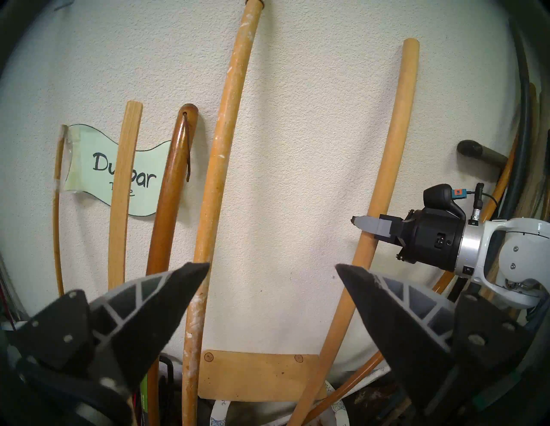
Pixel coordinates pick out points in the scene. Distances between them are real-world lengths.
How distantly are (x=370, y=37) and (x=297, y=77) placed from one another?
0.500 ft

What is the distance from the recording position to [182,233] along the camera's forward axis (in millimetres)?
417

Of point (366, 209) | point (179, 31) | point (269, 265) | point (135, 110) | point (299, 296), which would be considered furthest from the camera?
point (299, 296)

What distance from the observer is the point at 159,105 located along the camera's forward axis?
1.060 feet

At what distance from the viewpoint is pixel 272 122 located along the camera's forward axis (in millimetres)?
353

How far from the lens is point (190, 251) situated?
0.436 meters

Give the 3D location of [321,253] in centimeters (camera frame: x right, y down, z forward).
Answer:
(11.1, 9.5, 47.0)

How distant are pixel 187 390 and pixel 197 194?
1.048 ft

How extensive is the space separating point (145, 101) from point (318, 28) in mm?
310

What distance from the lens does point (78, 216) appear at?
38.1 cm

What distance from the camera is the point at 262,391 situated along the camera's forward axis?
50.0 cm

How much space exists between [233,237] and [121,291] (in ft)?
1.197

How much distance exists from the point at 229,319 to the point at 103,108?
0.541 meters

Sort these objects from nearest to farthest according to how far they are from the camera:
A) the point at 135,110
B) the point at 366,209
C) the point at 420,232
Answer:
the point at 135,110 < the point at 420,232 < the point at 366,209

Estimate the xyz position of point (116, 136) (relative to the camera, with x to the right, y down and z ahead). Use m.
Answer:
(-0.278, -0.133, 0.333)

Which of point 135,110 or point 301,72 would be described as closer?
point 135,110

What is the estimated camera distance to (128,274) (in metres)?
0.446

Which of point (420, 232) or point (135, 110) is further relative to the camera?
point (420, 232)

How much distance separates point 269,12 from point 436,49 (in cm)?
32.6

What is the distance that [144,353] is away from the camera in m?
0.065

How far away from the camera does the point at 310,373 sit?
567 millimetres

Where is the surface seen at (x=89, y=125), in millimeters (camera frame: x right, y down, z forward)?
(-332, -156, 318)

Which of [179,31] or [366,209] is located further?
[366,209]
